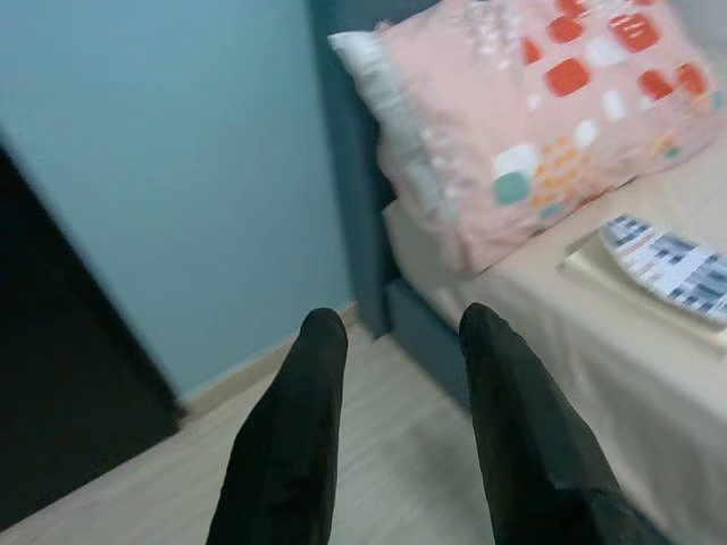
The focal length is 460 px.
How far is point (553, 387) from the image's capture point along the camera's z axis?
0.08m

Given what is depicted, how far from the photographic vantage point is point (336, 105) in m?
0.75

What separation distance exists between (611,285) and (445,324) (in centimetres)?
30.4

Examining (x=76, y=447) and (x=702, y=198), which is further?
(x=76, y=447)

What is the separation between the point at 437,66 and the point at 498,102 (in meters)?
0.09

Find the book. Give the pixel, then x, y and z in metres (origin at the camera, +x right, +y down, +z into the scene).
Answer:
[668, 271], at (0.379, 0.005, 0.577)

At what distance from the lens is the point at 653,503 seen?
0.55 metres

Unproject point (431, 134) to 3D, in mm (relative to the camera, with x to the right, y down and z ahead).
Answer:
(85, -178, 614)

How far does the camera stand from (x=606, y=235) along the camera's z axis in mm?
624

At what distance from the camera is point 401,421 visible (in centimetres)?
99.4

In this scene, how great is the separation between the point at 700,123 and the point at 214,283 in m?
0.89

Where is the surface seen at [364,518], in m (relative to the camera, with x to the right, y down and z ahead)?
(-0.005, 0.463, 0.849)

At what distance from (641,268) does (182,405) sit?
0.89 m

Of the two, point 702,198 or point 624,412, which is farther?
point 702,198

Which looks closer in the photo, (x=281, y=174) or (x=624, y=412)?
(x=624, y=412)

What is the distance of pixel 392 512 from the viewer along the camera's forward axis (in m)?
0.85

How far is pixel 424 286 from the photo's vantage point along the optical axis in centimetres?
80.1

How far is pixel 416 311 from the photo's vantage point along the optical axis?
2.830 ft
